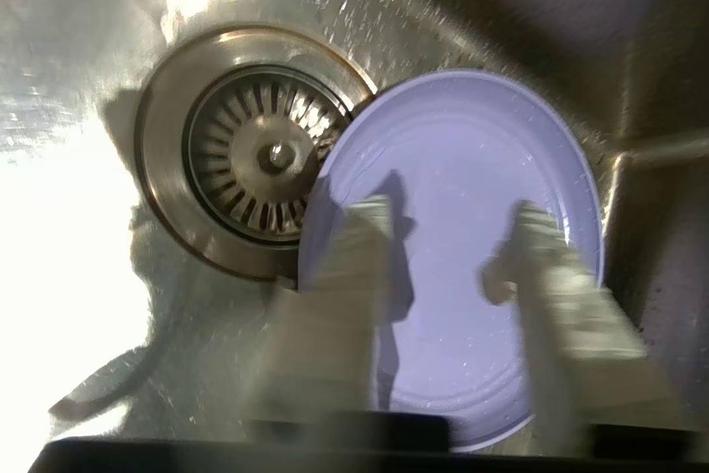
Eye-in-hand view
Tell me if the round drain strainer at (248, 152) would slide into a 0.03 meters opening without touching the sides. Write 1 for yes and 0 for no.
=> 0
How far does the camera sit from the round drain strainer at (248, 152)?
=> Around 19.3 centimeters.
